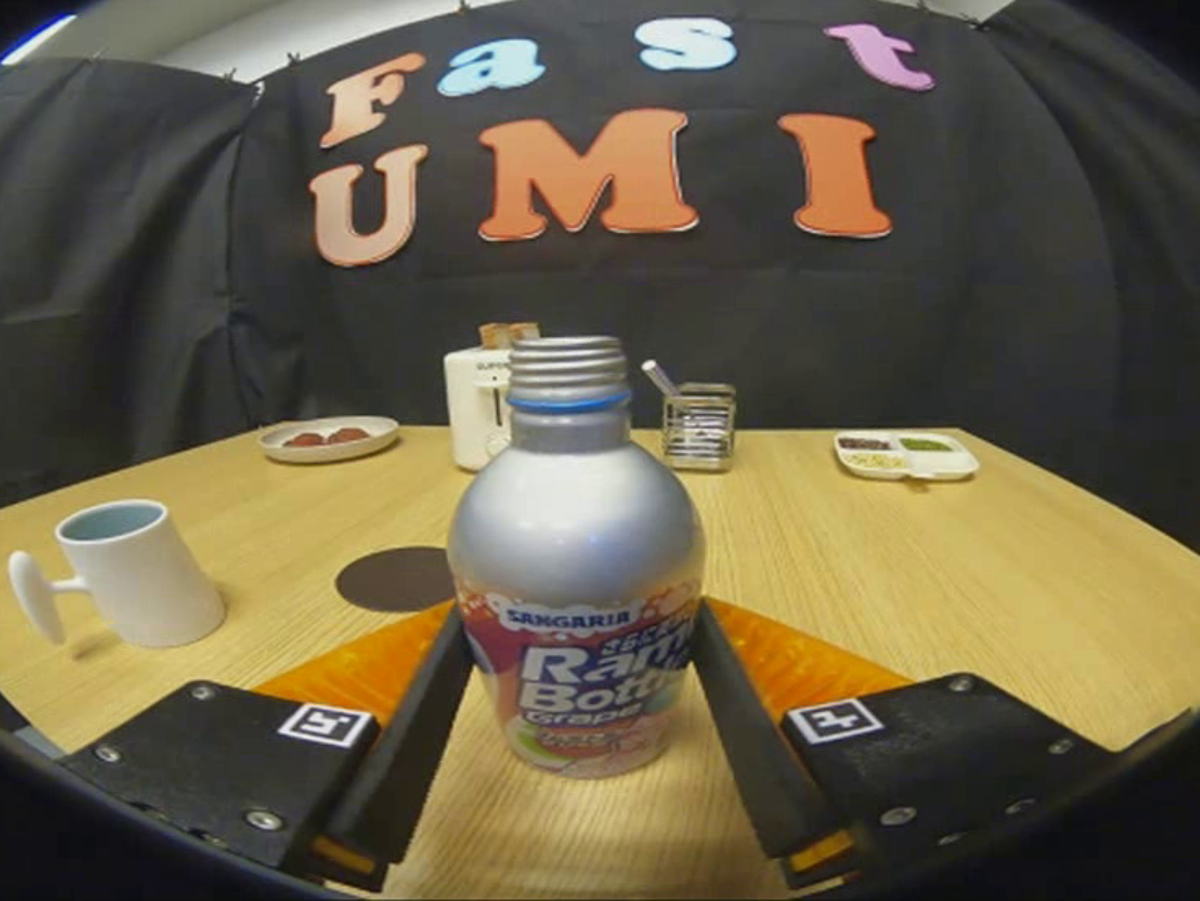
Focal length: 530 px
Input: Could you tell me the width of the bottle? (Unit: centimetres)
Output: Approximately 5.9cm.
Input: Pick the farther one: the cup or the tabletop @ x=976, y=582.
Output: It's the tabletop.
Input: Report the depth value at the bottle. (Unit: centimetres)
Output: Roughly 10.6cm from the viewpoint.
